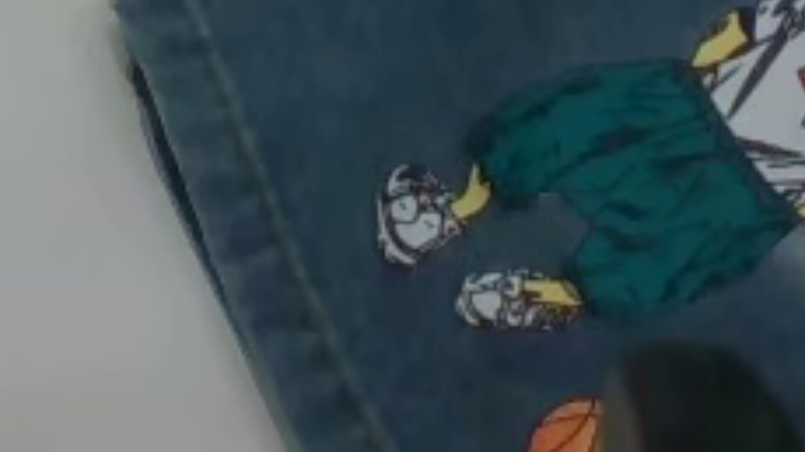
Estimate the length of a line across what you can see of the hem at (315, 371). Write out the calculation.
Actual size ≈ 1.9 cm
Edge pixels: (268, 394), (344, 358)
Size in the image = √((344 − 268)² + (394 − 358)²) = 84 px
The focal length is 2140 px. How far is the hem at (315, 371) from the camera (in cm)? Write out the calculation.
Distance = focal length × actual size ÷ size in the image = 2140 × 1.9 ÷ 84 = 48.4 cm
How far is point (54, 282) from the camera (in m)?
0.483
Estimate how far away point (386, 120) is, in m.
0.507
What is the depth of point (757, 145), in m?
0.499
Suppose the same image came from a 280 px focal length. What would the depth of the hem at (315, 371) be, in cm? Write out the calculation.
Distance = focal length × actual size ÷ size in the image = 280 × 1.9 ÷ 84 = 6.3 cm
